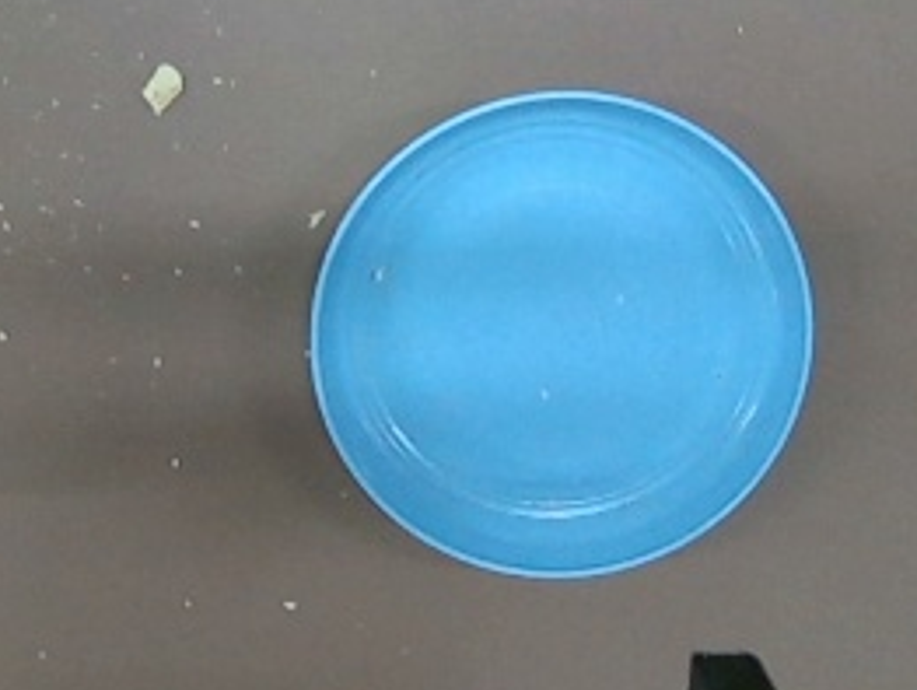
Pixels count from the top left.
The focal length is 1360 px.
The blue plate less wide than 10 centimeters? True or false? False
